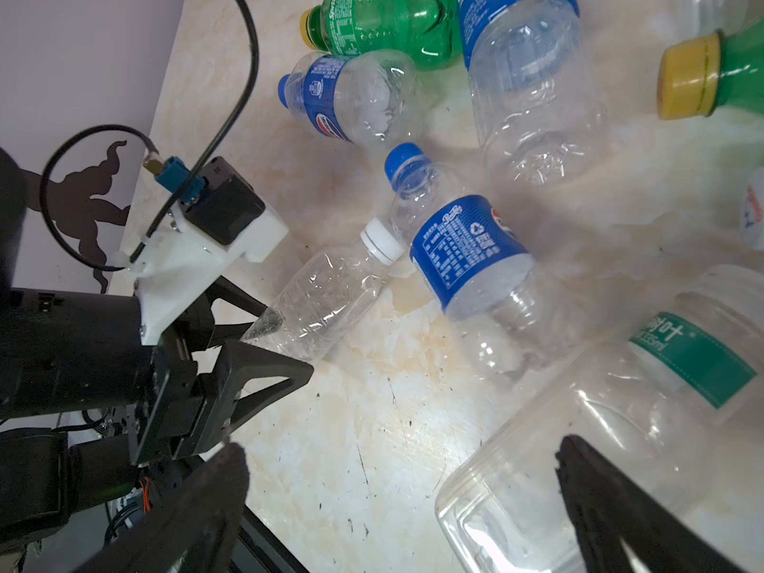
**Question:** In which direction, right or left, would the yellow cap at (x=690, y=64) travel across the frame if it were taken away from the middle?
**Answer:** Right.

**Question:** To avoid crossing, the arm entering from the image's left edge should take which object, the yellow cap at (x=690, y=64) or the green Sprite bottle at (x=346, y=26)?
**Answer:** The green Sprite bottle.

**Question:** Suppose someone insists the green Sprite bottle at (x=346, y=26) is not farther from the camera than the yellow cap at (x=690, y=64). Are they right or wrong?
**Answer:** Wrong.

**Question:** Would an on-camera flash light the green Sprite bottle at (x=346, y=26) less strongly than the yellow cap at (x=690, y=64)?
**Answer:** Yes.

